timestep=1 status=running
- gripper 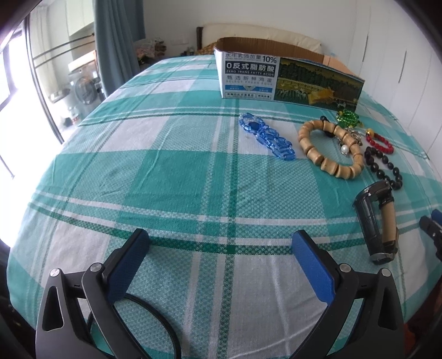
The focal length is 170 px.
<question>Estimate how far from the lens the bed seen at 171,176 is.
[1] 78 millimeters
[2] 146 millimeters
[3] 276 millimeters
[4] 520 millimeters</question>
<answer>2</answer>
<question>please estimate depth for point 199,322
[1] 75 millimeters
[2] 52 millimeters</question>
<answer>1</answer>
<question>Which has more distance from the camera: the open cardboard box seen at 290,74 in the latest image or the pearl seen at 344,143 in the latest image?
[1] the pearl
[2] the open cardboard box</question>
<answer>2</answer>
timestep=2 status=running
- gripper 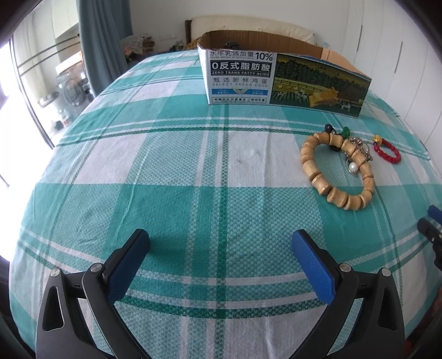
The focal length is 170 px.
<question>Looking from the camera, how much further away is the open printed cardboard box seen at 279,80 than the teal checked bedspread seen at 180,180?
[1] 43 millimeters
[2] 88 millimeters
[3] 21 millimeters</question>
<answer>1</answer>
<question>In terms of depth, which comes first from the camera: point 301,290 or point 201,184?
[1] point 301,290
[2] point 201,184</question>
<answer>1</answer>
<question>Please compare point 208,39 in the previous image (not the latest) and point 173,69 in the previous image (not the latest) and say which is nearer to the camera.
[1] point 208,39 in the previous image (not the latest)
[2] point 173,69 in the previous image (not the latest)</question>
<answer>2</answer>
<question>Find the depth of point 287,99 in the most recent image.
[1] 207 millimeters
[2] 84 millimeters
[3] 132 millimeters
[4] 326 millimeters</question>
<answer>1</answer>
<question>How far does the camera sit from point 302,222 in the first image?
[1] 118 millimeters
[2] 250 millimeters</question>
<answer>1</answer>
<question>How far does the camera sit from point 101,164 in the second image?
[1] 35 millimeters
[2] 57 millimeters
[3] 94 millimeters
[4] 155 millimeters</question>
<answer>4</answer>
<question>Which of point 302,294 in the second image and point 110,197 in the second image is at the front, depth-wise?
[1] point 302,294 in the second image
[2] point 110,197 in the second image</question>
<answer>1</answer>
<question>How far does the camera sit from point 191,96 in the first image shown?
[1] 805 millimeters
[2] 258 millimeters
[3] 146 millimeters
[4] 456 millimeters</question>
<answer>2</answer>
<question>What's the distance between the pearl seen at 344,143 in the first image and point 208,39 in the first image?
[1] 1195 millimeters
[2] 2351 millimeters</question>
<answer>2</answer>
